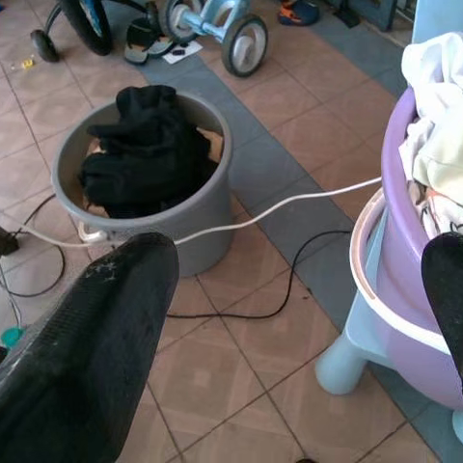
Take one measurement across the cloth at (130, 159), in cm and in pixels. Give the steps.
Physical size ≈ 20.9 cm
Edge pixels: (84, 191), (187, 121)
Size in pixels = √((187 - 84)² + (191 - 121)²) = 125 px
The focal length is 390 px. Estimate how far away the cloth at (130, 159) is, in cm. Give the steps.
Depth = focal length · physical size / size in pixels = 390 · 20.9 / 125 = 65.2 cm
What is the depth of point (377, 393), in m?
0.785
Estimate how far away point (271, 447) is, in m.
0.748
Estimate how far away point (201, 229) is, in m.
0.756
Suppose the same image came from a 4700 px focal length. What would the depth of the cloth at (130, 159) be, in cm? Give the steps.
Depth = focal length · physical size / size in pixels = 4700 · 20.9 / 125 = 785.8 cm
